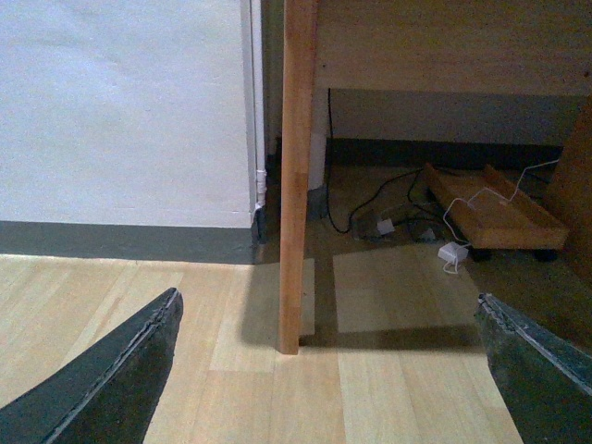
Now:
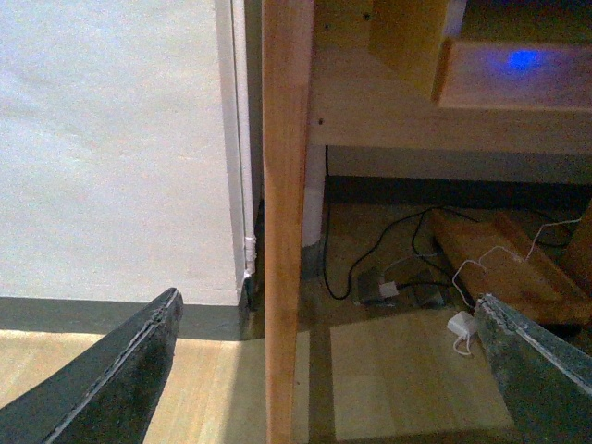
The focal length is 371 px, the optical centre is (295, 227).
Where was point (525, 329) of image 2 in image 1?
on the gripper
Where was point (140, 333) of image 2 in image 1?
on the gripper
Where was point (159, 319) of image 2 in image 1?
on the gripper
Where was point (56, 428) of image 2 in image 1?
on the gripper
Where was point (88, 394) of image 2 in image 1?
on the gripper
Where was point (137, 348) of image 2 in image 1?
on the gripper
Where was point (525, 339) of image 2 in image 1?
on the gripper
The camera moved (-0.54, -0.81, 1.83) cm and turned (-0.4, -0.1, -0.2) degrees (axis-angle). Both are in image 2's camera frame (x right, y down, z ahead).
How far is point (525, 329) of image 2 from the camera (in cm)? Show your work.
Same point in image 1: it moves with the camera, so can't triangulate
Depth ≈ 8.4 cm
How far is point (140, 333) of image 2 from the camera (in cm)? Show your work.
Same point in image 1: it moves with the camera, so can't triangulate
Depth ≈ 7.9 cm
